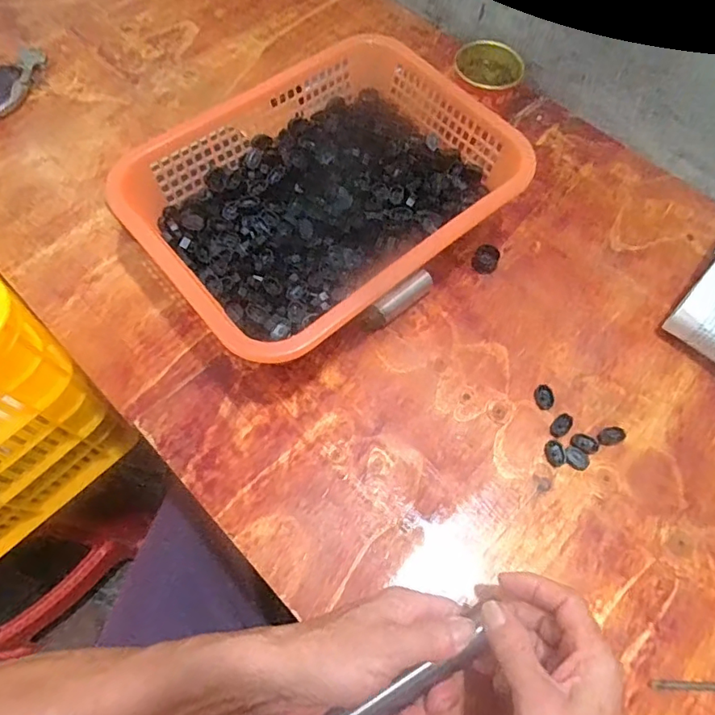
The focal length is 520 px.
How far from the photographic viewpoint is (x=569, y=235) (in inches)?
21.92

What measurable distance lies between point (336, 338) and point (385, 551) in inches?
7.67

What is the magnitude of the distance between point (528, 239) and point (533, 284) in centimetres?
5.6

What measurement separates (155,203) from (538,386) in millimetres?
396

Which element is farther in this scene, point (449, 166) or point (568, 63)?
point (568, 63)

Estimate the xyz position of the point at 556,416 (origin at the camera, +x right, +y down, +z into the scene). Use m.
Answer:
(0.177, 0.052, 0.465)

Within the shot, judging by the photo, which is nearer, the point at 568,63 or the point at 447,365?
the point at 447,365

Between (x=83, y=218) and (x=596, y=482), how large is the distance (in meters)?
0.56

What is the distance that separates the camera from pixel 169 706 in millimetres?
304

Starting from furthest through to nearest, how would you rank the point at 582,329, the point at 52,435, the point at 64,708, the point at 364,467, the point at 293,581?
1. the point at 52,435
2. the point at 582,329
3. the point at 364,467
4. the point at 293,581
5. the point at 64,708

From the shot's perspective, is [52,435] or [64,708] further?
[52,435]

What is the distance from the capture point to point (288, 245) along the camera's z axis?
19.93 inches

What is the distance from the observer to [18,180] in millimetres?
561

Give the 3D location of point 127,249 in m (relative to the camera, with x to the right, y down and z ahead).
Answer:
(-0.236, -0.110, 0.536)

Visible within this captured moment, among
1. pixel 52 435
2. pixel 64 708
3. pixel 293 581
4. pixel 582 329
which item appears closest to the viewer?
pixel 64 708

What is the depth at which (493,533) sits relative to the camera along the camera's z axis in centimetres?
42.5

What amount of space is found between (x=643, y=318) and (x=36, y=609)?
0.97 m

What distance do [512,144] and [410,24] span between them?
328 mm

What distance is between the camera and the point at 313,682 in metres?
0.30

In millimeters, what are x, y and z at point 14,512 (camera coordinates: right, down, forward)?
(-382, 173, 583)

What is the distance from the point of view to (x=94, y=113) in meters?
0.60

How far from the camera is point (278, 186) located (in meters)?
0.52

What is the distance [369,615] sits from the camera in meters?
0.32
